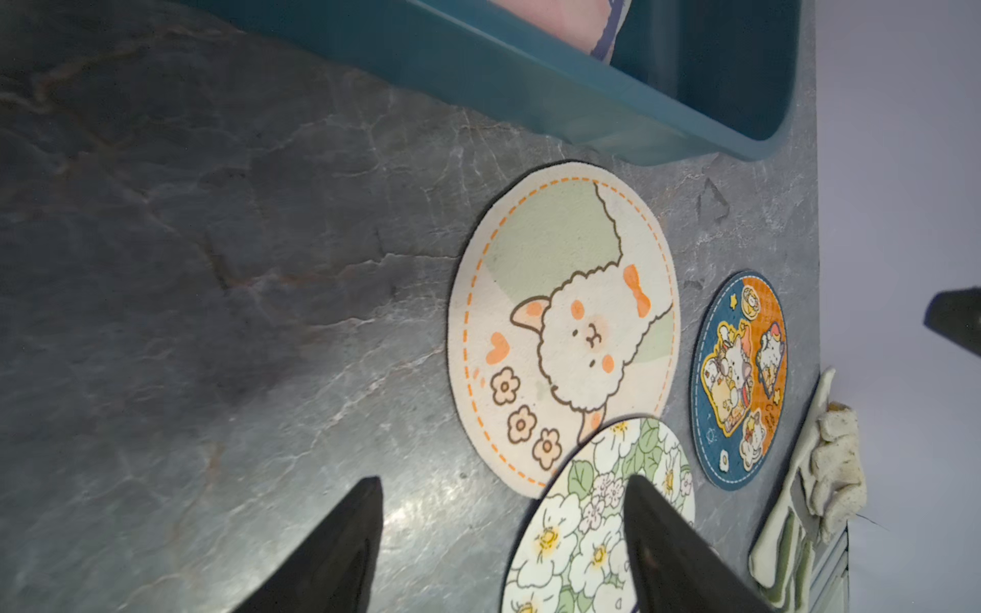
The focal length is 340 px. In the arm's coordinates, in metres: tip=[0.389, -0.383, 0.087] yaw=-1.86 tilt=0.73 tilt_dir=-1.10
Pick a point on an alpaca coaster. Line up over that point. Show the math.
Alpaca coaster: pixel (562, 328)
Spot straight below the gripper: (413, 429)
Error right in the image ≈ 0.083 m
Error up in the image ≈ 0.038 m
Image right, in the arm's axes = (cos(yaw), sin(yaw)) = (cos(-1.86), sin(-1.86)) = (-0.285, -0.958)
Image up, in the arm's axes = (-sin(yaw), cos(yaw)) = (0.958, -0.285)
Move = error right × image right + error up × image up = 0.083 × (-0.285, -0.958) + 0.038 × (0.958, -0.285) = (0.013, -0.090) m
New position = tip + move = (0.389, -0.383) + (0.013, -0.090) = (0.402, -0.473) m
Length of the move = √(0.013² + (-0.090)²) = 0.091 m
Already lined up (within 0.02 m)? 0.091 ≥ 0.02, so no
